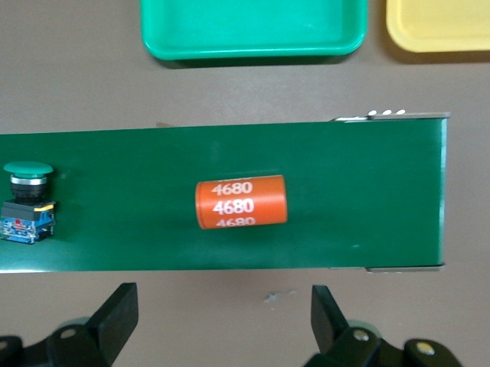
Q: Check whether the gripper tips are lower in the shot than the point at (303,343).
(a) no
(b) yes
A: a
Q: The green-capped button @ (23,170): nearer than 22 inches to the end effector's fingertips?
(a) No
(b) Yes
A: b
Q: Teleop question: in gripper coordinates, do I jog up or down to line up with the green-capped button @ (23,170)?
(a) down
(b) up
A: b
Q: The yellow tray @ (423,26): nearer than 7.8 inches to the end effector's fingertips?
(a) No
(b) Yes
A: a
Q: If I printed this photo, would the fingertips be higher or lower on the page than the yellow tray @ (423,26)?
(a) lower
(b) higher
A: a
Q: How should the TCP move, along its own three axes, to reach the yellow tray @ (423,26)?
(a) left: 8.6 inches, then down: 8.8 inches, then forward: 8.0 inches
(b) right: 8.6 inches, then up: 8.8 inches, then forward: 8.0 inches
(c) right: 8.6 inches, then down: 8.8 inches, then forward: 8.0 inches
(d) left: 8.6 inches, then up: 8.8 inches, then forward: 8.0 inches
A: b
